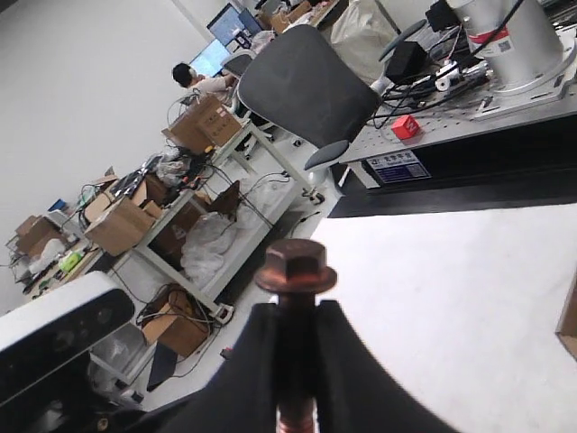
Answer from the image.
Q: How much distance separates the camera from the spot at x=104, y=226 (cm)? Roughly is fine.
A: Roughly 209 centimeters from the viewpoint.
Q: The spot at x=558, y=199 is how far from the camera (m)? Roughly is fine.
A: That's 0.53 meters.
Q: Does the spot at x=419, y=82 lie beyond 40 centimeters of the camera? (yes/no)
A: yes
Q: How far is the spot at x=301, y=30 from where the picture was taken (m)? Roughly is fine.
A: Approximately 1.44 meters.
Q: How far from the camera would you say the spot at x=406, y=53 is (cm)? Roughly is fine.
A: Approximately 88 centimeters.
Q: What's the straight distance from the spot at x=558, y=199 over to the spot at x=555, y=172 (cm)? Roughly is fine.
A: It's about 5 centimeters.
